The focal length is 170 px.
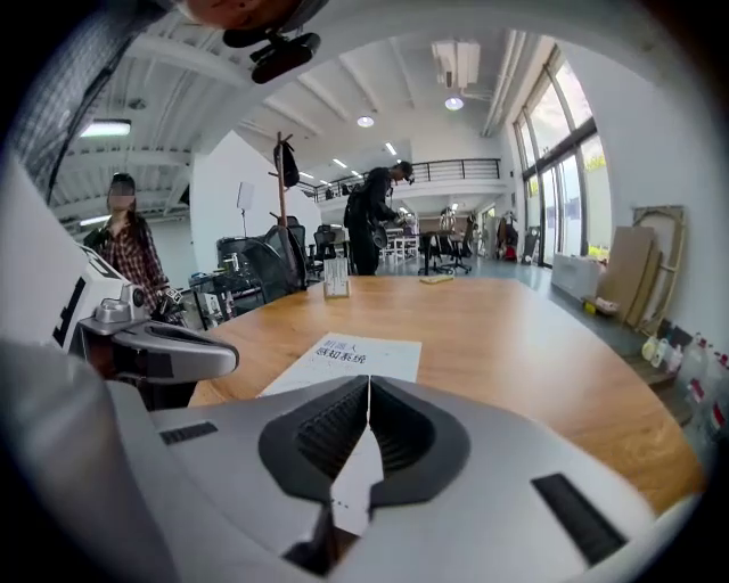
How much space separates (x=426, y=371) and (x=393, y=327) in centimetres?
15.3

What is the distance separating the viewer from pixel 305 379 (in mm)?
224

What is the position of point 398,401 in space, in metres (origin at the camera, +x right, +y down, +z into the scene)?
(0.014, 0.053, 0.074)

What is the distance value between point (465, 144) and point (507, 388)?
668.5cm

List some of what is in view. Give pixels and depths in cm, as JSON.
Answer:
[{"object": "book", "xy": [359, 359], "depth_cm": 26.3}]

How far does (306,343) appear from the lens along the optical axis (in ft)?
1.095

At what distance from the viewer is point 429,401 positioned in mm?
67

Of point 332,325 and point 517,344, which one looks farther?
point 332,325

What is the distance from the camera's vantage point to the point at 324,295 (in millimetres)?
681

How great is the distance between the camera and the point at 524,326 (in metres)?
0.308

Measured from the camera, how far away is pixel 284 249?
836 mm

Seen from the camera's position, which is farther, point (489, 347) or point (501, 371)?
point (489, 347)

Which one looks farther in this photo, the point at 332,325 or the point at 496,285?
the point at 496,285

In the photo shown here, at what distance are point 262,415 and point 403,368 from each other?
220mm

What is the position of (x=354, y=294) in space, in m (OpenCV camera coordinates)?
(-0.053, 0.008, 0.661)

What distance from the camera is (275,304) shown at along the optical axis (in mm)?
610

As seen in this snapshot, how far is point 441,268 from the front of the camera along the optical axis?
2.968 metres

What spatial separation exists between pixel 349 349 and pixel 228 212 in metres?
3.553
